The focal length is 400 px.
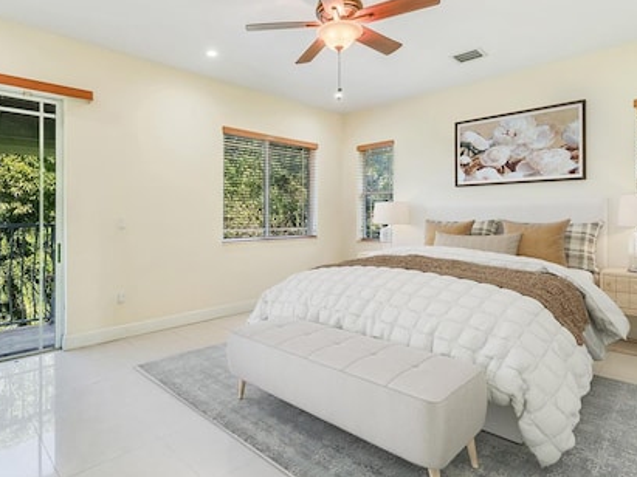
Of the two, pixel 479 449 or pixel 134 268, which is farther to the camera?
pixel 134 268

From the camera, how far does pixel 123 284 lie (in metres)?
3.62

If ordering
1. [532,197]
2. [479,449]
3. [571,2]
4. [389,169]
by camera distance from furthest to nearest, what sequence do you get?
[389,169], [532,197], [571,2], [479,449]

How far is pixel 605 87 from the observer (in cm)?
394

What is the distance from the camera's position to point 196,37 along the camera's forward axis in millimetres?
3234

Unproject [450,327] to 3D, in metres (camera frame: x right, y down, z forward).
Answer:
(0.66, 0.45, 2.15)

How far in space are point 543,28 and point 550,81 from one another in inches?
37.2

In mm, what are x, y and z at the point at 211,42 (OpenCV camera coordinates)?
(-960, -1740, 3335)

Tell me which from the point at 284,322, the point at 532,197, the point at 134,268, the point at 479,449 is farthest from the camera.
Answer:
the point at 532,197

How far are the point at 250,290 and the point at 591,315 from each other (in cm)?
328

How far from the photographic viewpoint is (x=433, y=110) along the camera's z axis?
16.3 feet

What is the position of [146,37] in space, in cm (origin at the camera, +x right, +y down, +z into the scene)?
(-150, -175, 320)

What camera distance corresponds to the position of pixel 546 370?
2.02 meters

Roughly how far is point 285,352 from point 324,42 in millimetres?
1956

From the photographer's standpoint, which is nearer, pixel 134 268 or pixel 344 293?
pixel 344 293

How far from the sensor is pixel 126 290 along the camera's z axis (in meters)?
3.65

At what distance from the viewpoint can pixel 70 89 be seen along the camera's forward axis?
10.3 feet

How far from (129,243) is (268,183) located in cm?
199

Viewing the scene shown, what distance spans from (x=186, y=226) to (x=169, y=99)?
1.34 m

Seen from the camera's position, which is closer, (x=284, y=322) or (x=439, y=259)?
(x=284, y=322)

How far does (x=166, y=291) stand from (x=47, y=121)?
6.36 ft

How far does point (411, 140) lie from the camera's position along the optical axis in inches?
204

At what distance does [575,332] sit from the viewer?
2513 millimetres
